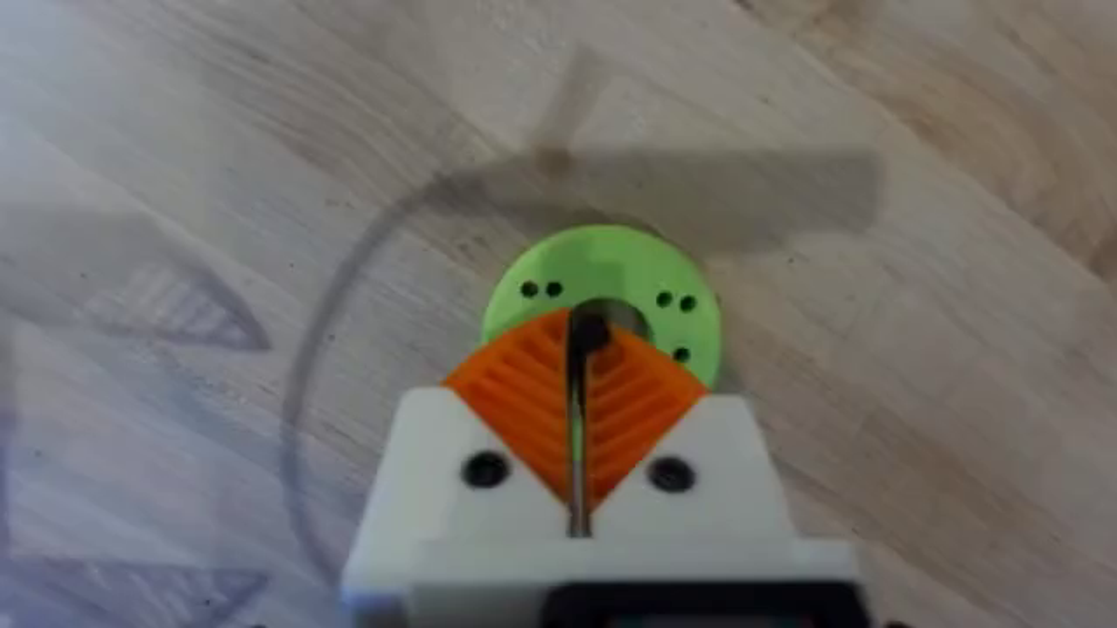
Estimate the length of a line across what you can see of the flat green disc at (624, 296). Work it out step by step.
Real size ≈ 7.9 cm
Edge pixels: (505, 273), (719, 316)
Apparent size = √((719 − 505)² + (316 − 273)²) = 218 px
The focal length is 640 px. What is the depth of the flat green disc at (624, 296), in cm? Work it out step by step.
Depth = focal length × real size ÷ apparent size = 640 × 7.9 ÷ 218 = 23.2 cm
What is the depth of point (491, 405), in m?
0.165
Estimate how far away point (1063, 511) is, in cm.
27.2
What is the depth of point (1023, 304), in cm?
25.5
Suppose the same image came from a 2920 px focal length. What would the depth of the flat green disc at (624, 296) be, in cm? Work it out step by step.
Depth = focal length × real size ÷ apparent size = 2920 × 7.9 ÷ 218 = 105.8 cm
